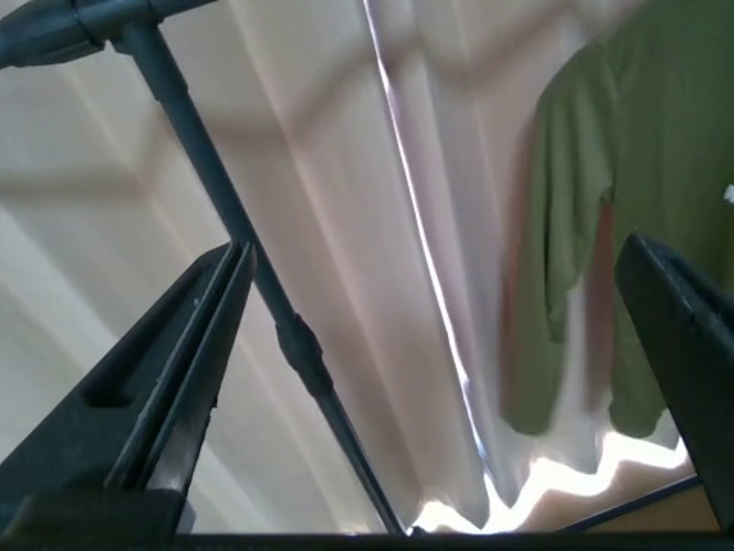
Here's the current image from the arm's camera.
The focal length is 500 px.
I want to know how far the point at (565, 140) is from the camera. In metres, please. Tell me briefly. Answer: That's 0.524m.
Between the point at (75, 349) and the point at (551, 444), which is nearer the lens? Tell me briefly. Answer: The point at (75, 349) is closest.
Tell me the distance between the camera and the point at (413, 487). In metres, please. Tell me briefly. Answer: Maybe 1.075m.
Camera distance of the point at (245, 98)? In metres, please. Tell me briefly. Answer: Somewhere near 0.530m.
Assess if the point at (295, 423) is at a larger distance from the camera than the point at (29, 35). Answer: Yes.
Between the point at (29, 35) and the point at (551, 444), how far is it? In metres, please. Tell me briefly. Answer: roughly 1.071m
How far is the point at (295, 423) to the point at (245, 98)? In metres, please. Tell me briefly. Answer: Best guess: 0.530m.
